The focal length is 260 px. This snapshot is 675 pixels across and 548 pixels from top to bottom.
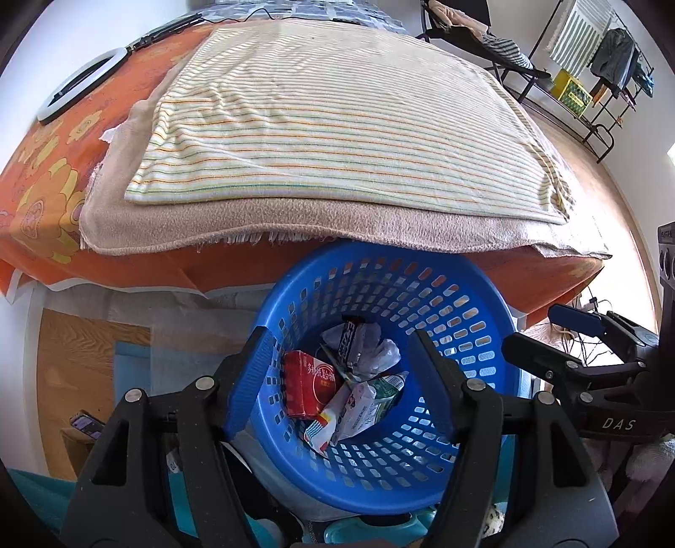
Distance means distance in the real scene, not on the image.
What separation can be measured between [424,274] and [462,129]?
0.169 m

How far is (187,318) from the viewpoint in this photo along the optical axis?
388mm

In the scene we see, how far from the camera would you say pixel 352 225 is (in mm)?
159

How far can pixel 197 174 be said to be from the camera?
147 millimetres

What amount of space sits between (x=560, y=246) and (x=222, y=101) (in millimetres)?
369

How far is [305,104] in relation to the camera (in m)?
0.198

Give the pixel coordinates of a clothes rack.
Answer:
(606,132)

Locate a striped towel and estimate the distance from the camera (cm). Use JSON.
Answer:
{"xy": [338, 118], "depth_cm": 19.9}

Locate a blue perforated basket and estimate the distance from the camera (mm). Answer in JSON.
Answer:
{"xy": [456, 321], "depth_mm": 278}

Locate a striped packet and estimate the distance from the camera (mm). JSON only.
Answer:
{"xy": [321, 428], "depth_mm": 239}

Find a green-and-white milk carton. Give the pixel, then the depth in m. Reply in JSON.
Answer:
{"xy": [371, 403], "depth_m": 0.277}

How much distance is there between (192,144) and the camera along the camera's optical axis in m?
0.158

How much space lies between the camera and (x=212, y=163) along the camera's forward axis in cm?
15.2

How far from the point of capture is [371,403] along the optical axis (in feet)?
0.910

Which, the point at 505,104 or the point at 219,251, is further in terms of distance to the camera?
the point at 505,104

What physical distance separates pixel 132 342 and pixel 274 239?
1.405 ft

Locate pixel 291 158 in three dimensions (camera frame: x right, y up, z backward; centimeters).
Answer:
(-3.3, 7.6, -17.1)

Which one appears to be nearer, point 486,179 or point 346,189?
point 346,189

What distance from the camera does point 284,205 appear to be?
15.3 centimetres

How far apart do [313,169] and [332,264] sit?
88mm

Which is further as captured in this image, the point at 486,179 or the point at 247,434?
the point at 247,434

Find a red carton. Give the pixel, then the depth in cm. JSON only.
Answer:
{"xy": [306, 386], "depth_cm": 26.5}

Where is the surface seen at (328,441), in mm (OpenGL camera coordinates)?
(-12, -196, -243)
